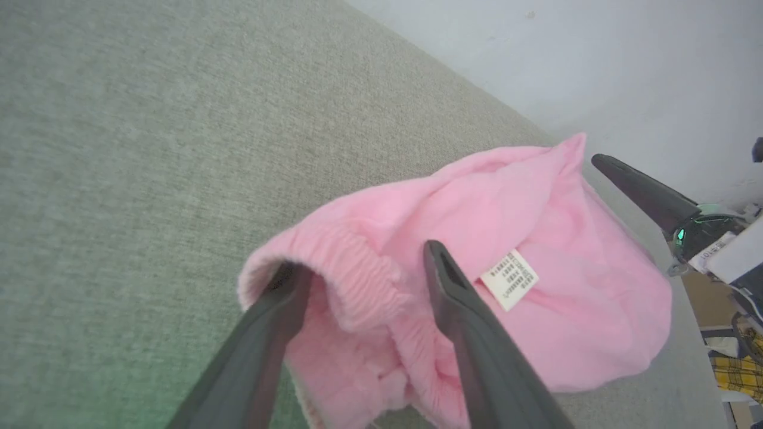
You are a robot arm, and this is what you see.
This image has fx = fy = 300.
I'm curious how wide the small white tag near <509, 279> is.
=> The small white tag near <509, 279>: about 1.7 cm.
Depth reading at the small white tag near <509, 279>?
=> Its depth is about 12.5 cm.
